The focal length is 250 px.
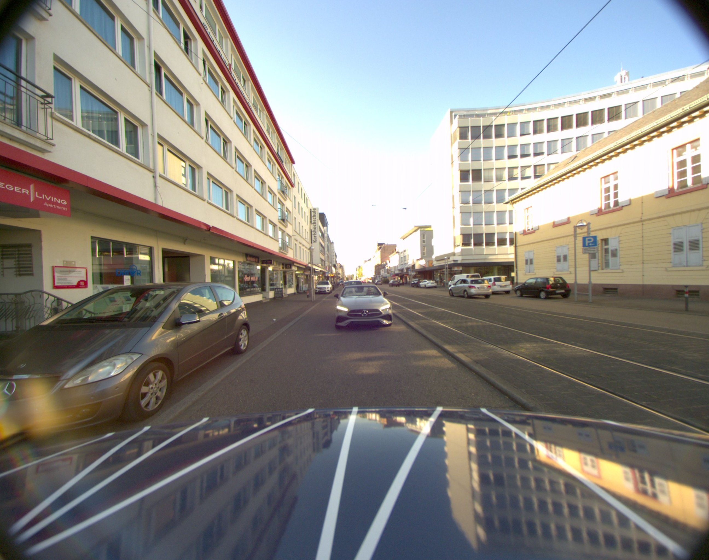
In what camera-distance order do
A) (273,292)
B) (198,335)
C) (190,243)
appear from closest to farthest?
(198,335) < (190,243) < (273,292)

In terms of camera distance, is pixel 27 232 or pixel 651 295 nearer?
pixel 27 232

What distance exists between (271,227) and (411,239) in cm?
4959

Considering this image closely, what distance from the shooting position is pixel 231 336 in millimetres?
4978

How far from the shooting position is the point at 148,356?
3.01 metres

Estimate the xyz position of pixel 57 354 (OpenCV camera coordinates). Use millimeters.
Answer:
(-3212, 776, 2682)

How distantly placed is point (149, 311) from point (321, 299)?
18.5m

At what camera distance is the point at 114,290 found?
7379 mm

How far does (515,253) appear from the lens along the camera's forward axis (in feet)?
81.1

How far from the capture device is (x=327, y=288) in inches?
1181

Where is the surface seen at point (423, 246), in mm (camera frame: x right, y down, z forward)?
(15535, -8415, 57465)

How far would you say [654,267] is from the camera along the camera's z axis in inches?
532

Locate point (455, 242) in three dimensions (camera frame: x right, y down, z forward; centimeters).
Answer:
(1567, -630, 3912)

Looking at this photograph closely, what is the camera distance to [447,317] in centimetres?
1007

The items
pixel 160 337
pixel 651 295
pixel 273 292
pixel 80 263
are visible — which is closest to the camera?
pixel 160 337

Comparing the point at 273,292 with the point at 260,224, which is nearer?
the point at 260,224

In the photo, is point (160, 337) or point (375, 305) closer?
point (160, 337)

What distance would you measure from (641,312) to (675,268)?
5.03 m

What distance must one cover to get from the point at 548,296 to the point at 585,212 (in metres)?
7.02

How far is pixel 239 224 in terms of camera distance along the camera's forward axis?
1492 cm

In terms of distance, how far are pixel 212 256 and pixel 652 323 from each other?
56.4ft

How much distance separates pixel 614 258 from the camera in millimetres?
15581

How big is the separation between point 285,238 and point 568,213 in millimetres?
24442
